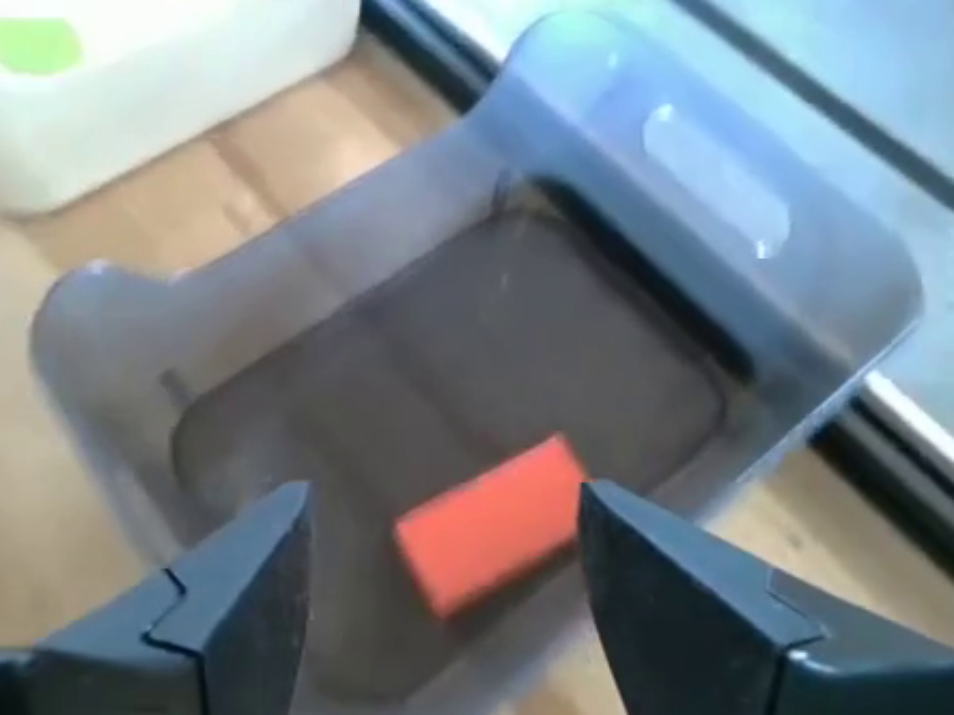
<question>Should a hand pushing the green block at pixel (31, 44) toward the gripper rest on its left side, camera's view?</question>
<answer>yes</answer>
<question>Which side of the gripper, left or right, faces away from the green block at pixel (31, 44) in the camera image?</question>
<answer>right</answer>
